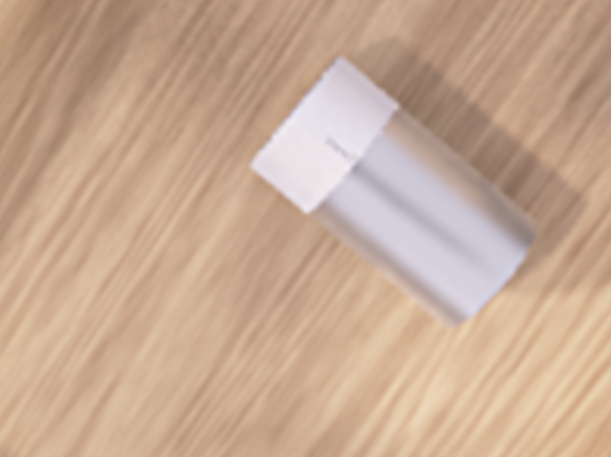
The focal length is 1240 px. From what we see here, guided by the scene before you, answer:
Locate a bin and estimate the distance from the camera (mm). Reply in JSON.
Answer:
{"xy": [271, 417], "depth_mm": 317}

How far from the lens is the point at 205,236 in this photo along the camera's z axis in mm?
310

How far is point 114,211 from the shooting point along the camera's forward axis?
1.015 feet

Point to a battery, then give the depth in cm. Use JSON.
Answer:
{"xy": [396, 195], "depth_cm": 27.3}

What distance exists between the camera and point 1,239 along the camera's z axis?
31.2cm

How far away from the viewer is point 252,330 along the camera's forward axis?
1.028 feet

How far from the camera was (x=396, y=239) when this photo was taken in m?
0.276
